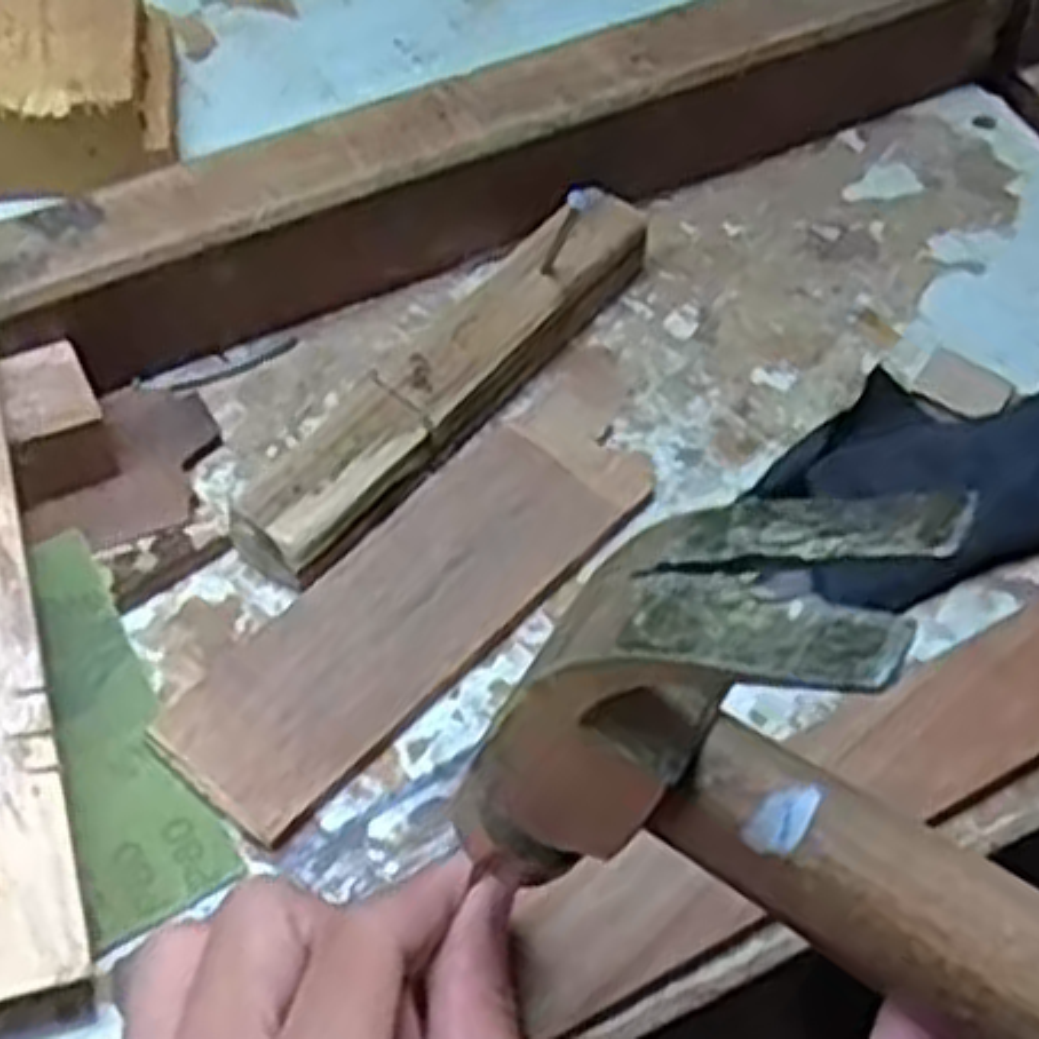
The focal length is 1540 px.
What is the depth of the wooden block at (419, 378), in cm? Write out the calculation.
Edge pixels: (247, 563), (630, 206)
True span ~ 15.2 cm
Span in pixels = sqrt((630 - 247)**2 + (563 - 206)**2) = 524 px
Depth = focal length * true span / span in pixels = 1540 * 15.2 / 524 = 44.7 cm
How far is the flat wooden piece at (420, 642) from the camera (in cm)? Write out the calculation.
Edge pixels: (202, 796), (597, 443)
True span ~ 14.1 cm
Span in pixels = sqrt((597 - 202)**2 + (796 - 443)**2) = 530 px
Depth = focal length * true span / span in pixels = 1540 * 14.1 / 530 = 41.0 cm
